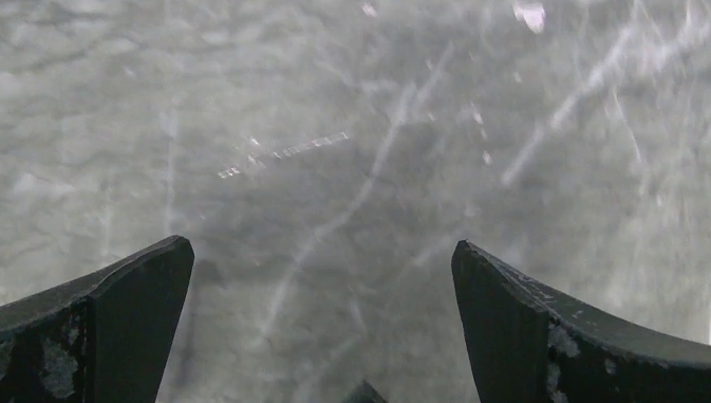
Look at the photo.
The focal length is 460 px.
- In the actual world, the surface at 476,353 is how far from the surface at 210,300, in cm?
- 9.0 cm
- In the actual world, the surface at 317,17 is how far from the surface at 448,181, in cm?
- 8.3 cm
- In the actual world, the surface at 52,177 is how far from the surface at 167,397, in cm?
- 9.3 cm
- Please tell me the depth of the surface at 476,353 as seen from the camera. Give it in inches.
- 4.9 in
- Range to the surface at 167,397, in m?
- 0.151 m
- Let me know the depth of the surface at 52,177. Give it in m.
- 0.167 m
